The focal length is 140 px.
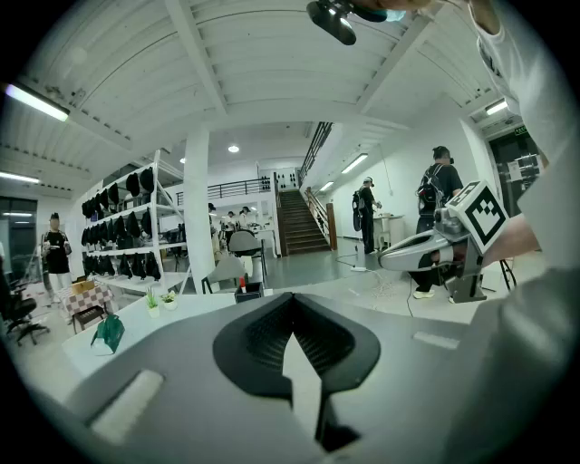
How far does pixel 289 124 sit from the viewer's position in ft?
16.154

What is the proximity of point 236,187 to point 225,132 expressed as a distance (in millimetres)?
2373

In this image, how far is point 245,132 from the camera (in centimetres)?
490.0

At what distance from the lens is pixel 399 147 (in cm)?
213.0

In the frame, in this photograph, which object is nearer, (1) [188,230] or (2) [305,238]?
(1) [188,230]

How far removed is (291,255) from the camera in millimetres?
3464

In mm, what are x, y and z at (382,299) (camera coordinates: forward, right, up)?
(1450, 1171, -911)

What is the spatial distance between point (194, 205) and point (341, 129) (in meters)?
2.759

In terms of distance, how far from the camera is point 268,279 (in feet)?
6.632

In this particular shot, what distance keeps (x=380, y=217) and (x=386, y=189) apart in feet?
2.220

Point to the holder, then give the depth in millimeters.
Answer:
(248, 293), 403 millimeters

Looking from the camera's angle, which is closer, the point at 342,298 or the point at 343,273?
the point at 342,298

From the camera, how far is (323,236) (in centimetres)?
394.0

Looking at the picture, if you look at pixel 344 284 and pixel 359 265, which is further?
pixel 359 265

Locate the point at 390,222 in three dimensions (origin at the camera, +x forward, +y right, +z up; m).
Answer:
(2.462, 2.028, 0.127)

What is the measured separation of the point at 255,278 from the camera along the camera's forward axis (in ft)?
6.874

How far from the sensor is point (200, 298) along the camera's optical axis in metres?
0.584

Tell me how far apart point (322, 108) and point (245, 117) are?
105.4 centimetres
